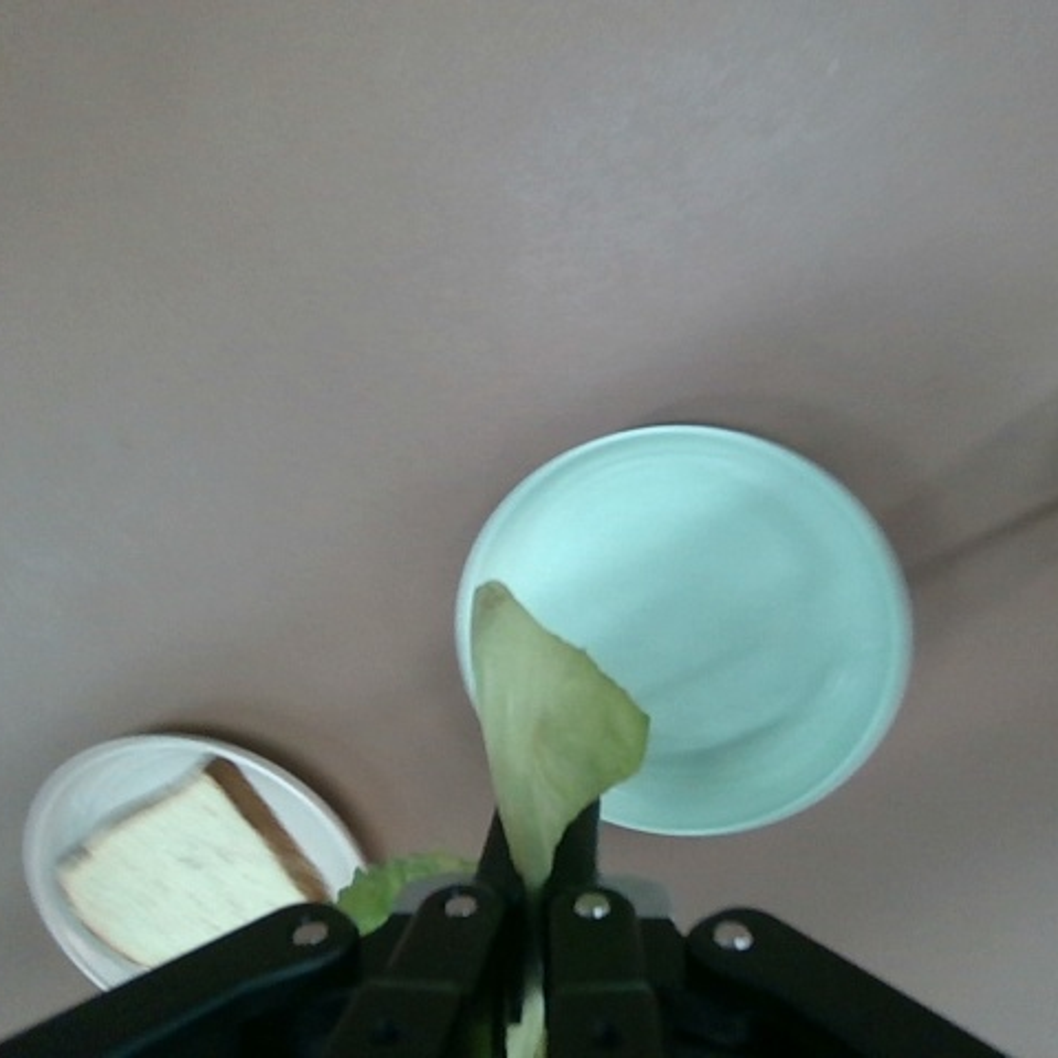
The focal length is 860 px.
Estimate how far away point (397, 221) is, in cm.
36.6
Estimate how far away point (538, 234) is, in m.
0.360
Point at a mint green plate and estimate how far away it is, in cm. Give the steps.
Pixel: (724, 578)
Edge pixels: (534, 472), (851, 774)
Size in pixels = sqrt((851 - 534)^2 + (774 - 472)^2) = 438 px
Real size: about 20.0 cm
Depth = focal length * real size / size in pixels = 860 * 20.0 / 438 = 39.3 cm
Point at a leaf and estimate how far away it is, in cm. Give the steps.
Pixel: (563, 728)
Edge pixels: (486, 740), (640, 711)
Size in pixels = sqrt((640 - 486)^2 + (740 - 711)^2) = 157 px
Real size: about 2.4 cm
Depth = focal length * real size / size in pixels = 860 * 2.4 / 157 = 13.1 cm
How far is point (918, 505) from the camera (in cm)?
37.5
